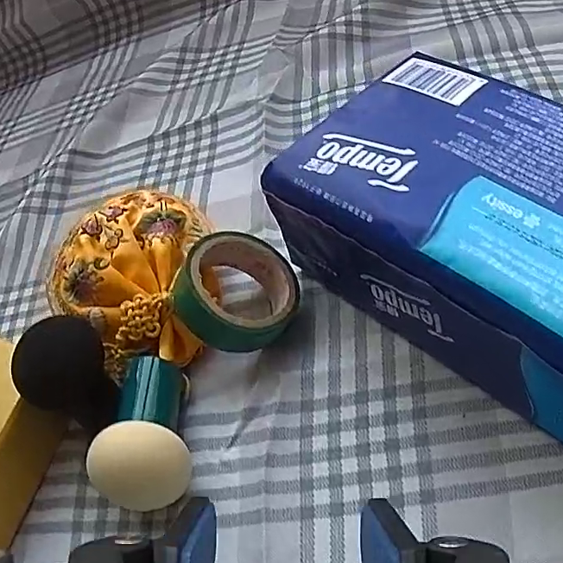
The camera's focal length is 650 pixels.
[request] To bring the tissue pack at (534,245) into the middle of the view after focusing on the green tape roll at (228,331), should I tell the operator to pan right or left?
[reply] Right.
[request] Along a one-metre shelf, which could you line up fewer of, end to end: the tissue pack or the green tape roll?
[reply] The tissue pack.
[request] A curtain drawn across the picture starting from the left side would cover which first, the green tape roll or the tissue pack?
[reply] The green tape roll.
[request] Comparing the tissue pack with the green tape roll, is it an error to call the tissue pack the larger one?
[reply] No.
